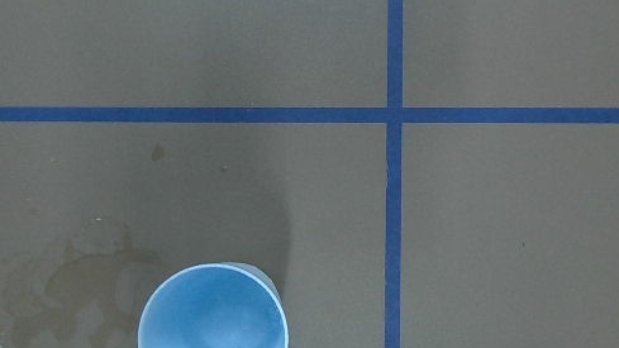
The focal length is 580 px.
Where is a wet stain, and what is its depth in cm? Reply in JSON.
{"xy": [52, 292], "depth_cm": 38.6}
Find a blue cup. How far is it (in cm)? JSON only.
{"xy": [212, 330], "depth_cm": 37.2}
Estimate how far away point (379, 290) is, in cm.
38.0
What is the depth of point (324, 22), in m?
0.386
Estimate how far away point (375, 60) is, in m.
0.384
